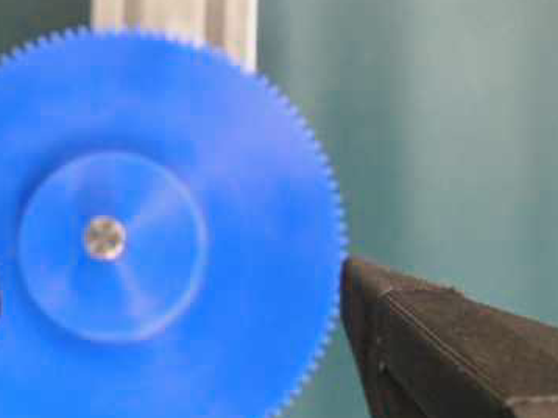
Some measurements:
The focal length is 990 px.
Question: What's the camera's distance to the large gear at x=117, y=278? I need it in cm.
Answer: 30.7 centimetres.

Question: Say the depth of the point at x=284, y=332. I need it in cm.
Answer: 31.9 centimetres.

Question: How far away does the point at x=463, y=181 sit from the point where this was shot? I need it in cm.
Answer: 38.6 centimetres.

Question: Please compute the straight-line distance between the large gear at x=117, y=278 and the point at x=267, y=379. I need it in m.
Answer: 0.058 metres.

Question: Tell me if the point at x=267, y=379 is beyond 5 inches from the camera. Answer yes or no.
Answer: Yes.

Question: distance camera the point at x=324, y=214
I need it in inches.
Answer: 12.8 inches.

